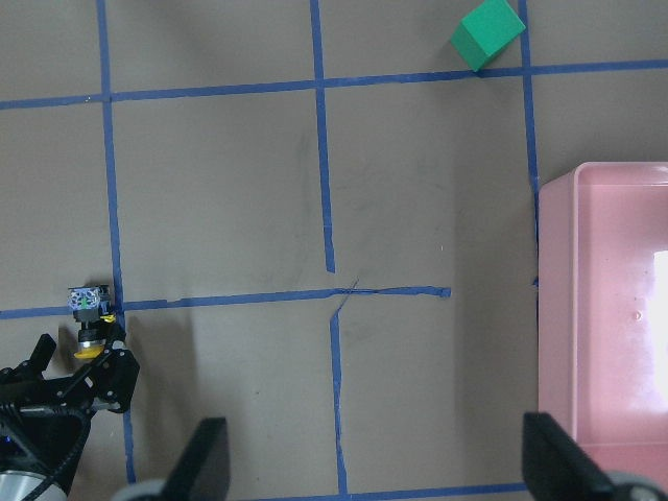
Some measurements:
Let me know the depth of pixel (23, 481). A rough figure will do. Roughly 15 inches
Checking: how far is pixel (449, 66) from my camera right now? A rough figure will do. Roughly 21 inches
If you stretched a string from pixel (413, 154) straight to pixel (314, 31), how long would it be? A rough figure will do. Roughly 7 inches
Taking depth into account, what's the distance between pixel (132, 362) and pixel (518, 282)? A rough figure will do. Roughly 17 inches
